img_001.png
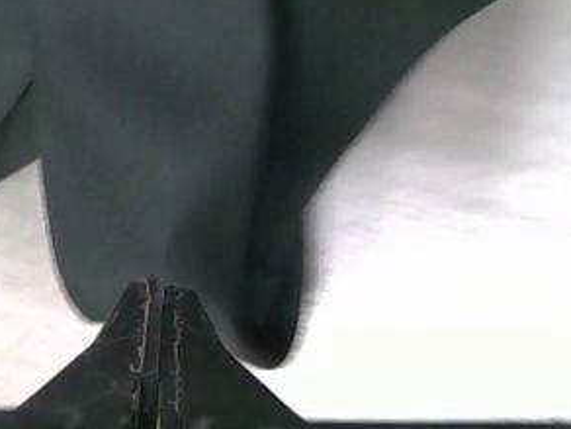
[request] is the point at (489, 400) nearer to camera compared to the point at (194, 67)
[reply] No.
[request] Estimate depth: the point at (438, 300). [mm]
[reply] 182
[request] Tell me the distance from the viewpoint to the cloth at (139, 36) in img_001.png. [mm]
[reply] 160
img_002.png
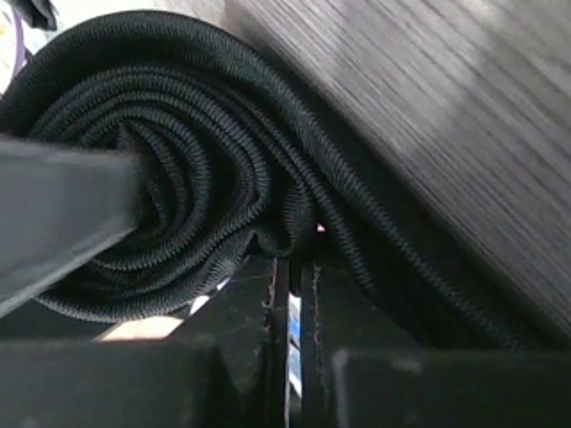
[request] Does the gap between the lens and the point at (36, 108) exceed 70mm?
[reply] Yes.
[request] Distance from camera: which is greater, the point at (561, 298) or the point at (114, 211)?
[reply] point at (114, 211)
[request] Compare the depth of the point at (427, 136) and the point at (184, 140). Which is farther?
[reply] point at (184, 140)
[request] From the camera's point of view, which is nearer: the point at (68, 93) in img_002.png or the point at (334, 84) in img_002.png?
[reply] point at (334, 84) in img_002.png
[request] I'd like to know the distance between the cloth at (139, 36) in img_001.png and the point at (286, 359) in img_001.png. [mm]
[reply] 95
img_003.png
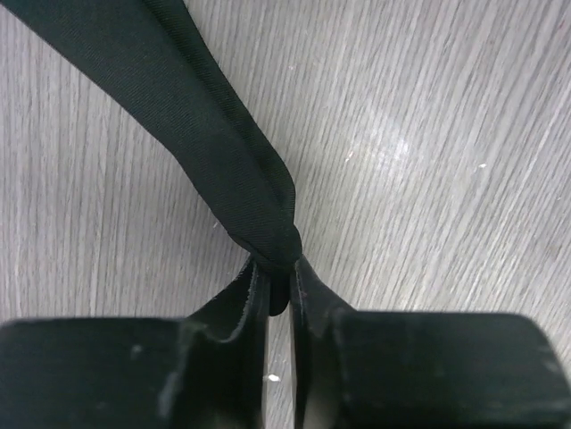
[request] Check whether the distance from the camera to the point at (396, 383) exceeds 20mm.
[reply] Yes.
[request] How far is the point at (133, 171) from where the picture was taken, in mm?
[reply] 144
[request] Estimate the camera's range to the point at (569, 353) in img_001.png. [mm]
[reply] 179
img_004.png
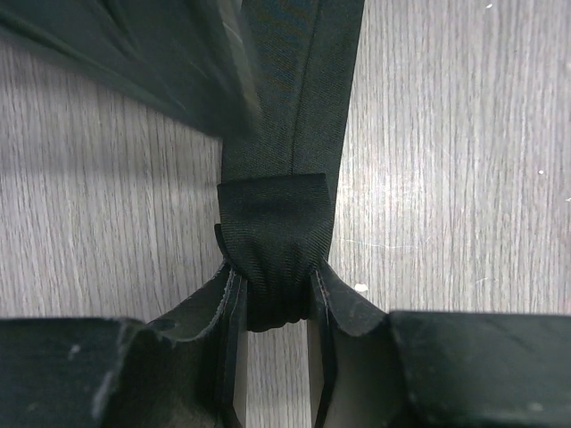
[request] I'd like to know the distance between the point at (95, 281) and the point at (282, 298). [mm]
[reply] 87
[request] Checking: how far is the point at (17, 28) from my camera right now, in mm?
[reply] 73
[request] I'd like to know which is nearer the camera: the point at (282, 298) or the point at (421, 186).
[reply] point at (282, 298)
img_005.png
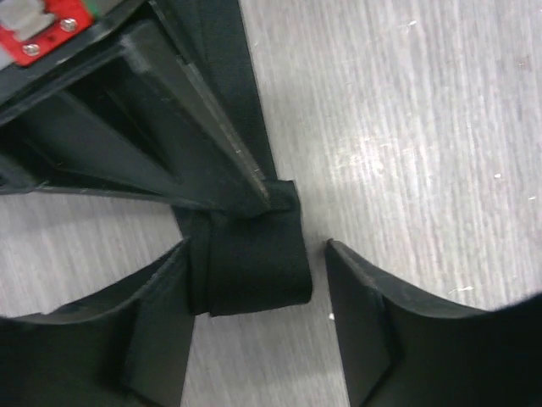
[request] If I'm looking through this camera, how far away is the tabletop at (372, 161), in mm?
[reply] 148
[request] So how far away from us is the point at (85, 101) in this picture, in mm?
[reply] 85
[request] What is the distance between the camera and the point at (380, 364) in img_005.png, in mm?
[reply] 77
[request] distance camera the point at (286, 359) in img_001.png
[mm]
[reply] 208
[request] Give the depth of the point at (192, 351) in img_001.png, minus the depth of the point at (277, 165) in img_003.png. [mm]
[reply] -32
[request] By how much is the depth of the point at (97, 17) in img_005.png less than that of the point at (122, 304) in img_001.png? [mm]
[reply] 59
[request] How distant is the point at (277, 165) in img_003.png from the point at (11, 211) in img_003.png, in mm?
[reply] 119
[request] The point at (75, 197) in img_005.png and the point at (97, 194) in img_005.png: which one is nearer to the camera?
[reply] point at (97, 194) in img_005.png
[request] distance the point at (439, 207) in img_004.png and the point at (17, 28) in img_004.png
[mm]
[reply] 155
